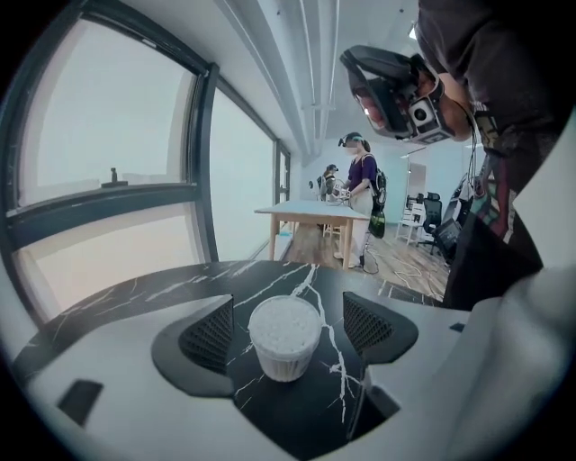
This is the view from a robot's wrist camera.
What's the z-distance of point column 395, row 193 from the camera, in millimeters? It's 3306 mm away.
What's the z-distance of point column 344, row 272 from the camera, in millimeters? It's 276 mm away.
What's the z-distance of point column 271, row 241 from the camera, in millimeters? It's 1044 mm away.
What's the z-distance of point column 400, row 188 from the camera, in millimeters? It's 3253 mm away.
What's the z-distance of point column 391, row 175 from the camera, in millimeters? It's 3227 mm away.
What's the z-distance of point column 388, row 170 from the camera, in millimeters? It's 3212 mm away.
